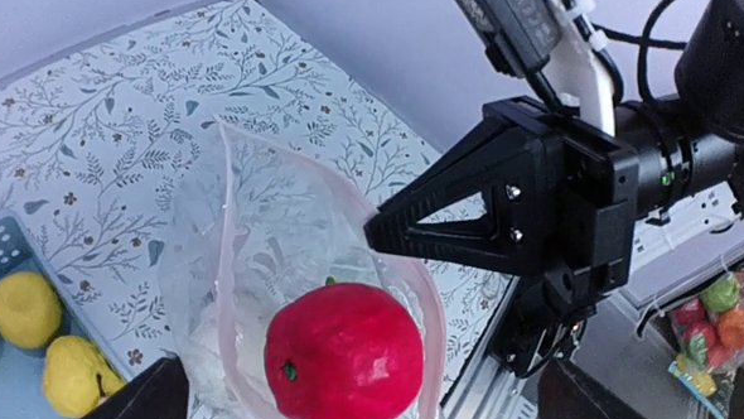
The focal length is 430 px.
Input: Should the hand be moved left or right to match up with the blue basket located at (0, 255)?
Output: To reach the blue basket located at (0, 255), the hand has to go left.
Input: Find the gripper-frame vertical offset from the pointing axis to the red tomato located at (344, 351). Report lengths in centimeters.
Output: The TCP, moving up or down in the tool frame to center on the red tomato located at (344, 351), needs to go 4.9 cm down.
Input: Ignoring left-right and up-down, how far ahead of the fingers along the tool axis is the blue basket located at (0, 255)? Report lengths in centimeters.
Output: The fingertips would draw level with the blue basket located at (0, 255) after a forward move of 18.8 cm.
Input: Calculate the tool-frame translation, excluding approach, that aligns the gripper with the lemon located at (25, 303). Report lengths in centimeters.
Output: The in-plane displacement from the gripper axis to the lemon located at (25, 303) amounts to 30.3 cm to the left and 14.8 cm down.
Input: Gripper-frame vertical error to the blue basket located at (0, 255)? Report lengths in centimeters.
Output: The up/down move of the end effector in its own frame that lines it up with the blue basket located at (0, 255) is 13.0 cm down.
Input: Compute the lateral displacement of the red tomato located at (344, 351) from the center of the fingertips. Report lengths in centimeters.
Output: Relative to the jaws, the side-to-side position of the red tomato located at (344, 351) is 0.7 cm to the left.
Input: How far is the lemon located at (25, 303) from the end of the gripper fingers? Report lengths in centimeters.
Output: The lemon located at (25, 303) sits 36.8 cm from the gripper's fingertips.
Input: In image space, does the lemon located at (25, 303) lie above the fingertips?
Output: Yes.
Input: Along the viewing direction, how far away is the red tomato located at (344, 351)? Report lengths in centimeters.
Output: The z-distance from the camera to the red tomato located at (344, 351) is 16.2 cm.
